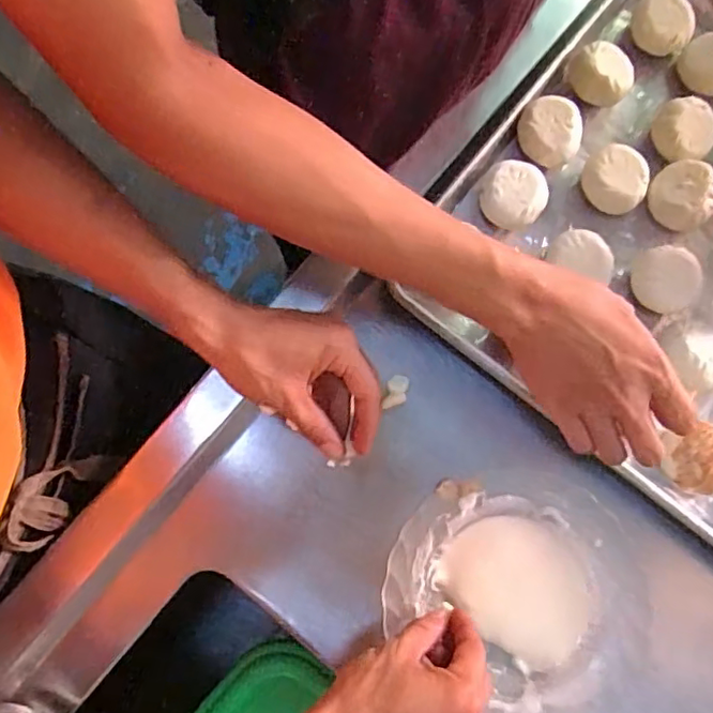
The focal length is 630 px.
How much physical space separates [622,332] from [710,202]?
0.225m

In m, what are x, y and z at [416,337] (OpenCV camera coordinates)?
(0.050, -0.015, 0.516)

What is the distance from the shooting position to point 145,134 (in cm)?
32.2

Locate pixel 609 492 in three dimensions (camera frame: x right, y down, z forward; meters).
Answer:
(0.192, 0.103, 0.478)

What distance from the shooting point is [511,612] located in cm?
46.9

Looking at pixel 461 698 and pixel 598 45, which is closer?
pixel 461 698

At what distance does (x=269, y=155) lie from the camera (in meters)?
0.333

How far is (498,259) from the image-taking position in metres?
0.371

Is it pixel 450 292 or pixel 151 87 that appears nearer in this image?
pixel 151 87

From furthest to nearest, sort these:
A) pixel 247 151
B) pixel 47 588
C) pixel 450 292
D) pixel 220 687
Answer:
pixel 220 687, pixel 47 588, pixel 450 292, pixel 247 151

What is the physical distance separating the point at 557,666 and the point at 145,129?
0.445 metres

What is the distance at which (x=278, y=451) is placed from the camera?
49.2 centimetres

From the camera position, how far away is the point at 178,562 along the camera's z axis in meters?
0.478

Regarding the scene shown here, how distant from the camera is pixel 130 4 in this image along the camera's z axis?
0.267 metres

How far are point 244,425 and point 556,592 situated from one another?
26.6 centimetres

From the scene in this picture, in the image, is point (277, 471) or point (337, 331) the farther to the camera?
point (277, 471)

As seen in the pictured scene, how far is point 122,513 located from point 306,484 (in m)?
0.139

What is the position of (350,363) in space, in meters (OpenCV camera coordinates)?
(-0.004, 0.004, 0.394)

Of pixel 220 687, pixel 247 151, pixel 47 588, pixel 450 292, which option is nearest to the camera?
pixel 247 151

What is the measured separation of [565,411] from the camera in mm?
406

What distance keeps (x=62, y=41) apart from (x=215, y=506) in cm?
33.0

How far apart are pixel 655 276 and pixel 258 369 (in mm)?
339

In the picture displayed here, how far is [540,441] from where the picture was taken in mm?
489
